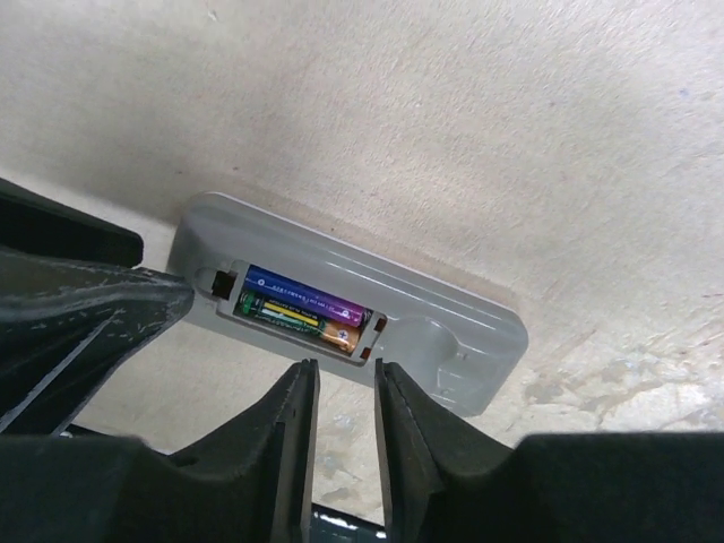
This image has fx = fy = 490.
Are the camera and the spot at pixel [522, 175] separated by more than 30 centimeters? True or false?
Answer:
False
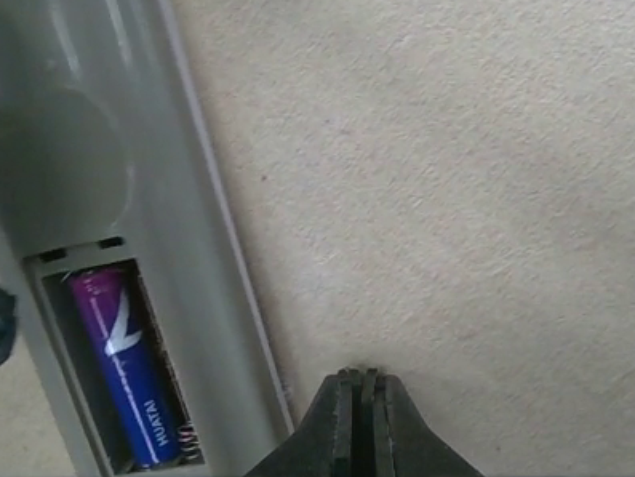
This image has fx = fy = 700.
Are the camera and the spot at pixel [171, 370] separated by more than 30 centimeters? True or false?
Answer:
False
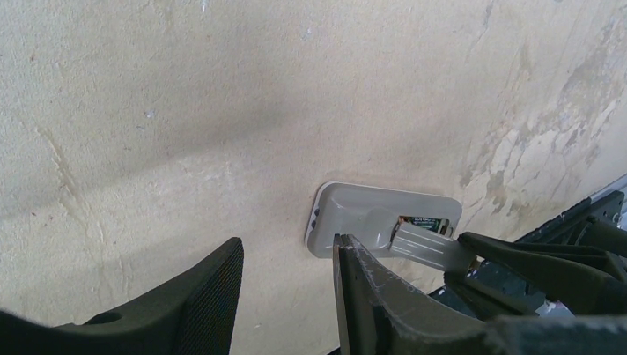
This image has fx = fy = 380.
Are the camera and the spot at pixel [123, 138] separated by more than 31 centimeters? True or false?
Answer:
False
